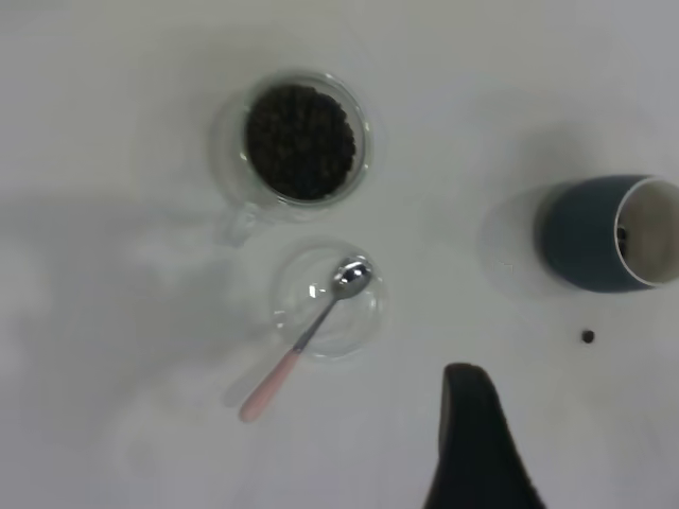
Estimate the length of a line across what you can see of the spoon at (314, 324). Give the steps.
Actual size ≈ 15.3 cm
Edge pixels: (243, 421), (365, 258)
Size in the image = √((365 − 243)² + (421 − 258)²) = 204 px
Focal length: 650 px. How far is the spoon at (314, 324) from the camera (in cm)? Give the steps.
Depth = focal length × actual size / size in the image = 650 × 15.3 / 204 = 48.8 cm
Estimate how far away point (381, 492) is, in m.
0.51
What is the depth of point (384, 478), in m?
0.51
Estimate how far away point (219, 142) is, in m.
0.47
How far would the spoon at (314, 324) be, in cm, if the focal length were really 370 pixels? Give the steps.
Depth = focal length × actual size / size in the image = 370 × 15.3 / 204 = 27.8 cm
